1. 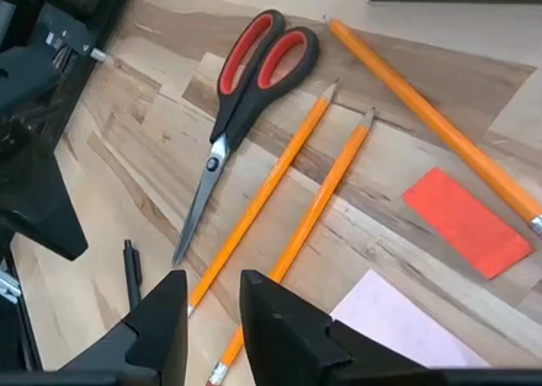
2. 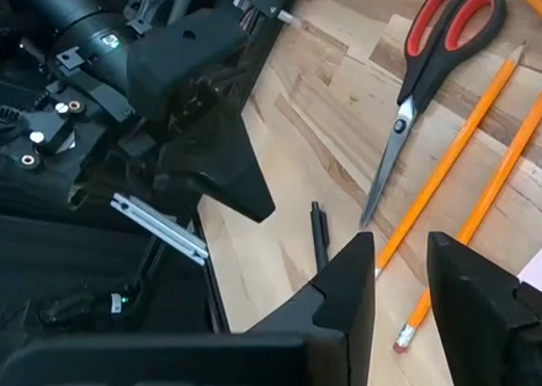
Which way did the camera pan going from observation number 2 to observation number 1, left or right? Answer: Right
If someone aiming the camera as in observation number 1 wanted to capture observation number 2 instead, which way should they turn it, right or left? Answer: Left
